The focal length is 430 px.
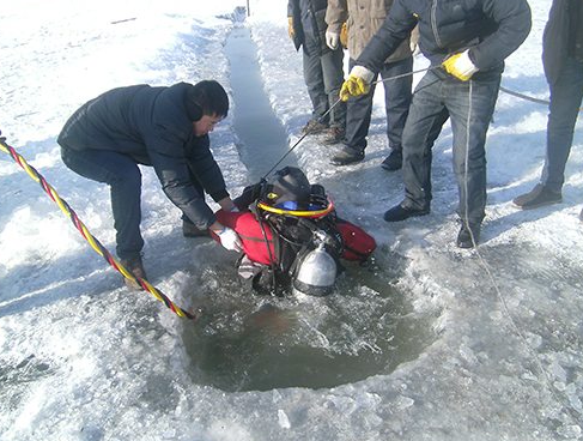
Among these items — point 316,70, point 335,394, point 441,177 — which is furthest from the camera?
point 316,70

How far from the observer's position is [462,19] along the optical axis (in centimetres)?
278

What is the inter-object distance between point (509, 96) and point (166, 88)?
198 inches

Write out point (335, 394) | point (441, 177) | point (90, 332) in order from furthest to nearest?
point (441, 177) → point (90, 332) → point (335, 394)

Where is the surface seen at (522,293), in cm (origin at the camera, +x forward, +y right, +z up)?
(289, 155, -49)

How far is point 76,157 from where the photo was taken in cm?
305

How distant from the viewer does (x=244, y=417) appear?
2212mm

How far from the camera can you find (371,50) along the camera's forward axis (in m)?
3.48

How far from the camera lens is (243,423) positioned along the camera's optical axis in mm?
2179

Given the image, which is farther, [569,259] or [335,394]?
[569,259]

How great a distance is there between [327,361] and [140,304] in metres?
1.34

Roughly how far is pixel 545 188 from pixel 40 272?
167 inches

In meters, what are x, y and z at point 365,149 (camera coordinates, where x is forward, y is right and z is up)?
(5.23, 0.91, 0.87)

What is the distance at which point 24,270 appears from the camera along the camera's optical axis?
3397 millimetres

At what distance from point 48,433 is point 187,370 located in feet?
2.35

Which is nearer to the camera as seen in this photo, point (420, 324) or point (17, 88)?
point (420, 324)

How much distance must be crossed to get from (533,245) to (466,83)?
1385 mm

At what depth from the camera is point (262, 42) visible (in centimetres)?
1211

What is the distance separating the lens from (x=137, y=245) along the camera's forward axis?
10.6 feet

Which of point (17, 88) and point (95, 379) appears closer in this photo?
point (95, 379)

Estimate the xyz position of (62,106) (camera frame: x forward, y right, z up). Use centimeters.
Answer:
(647, -340, 170)

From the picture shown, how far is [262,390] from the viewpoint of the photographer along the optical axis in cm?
249

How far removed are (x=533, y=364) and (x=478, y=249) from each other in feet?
3.69
